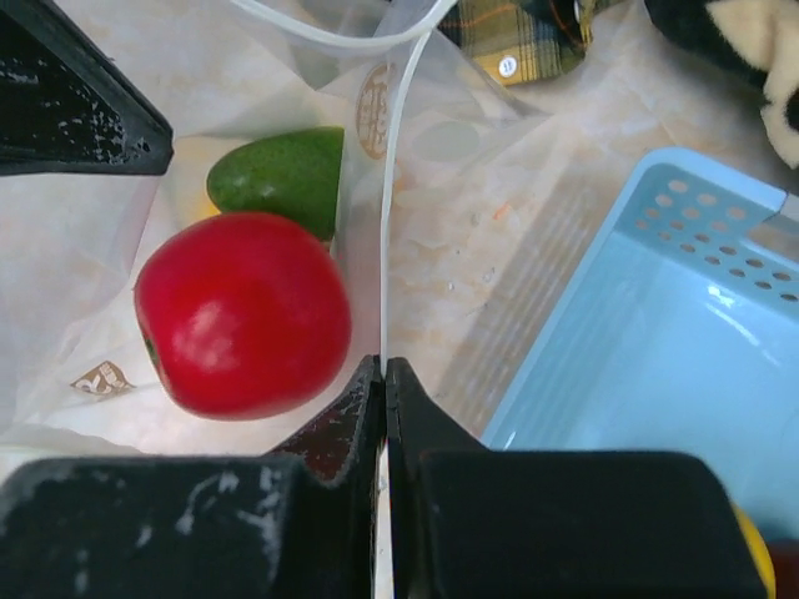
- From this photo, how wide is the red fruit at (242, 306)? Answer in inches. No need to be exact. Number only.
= 3
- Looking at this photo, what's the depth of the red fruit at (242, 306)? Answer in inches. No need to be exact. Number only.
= 6
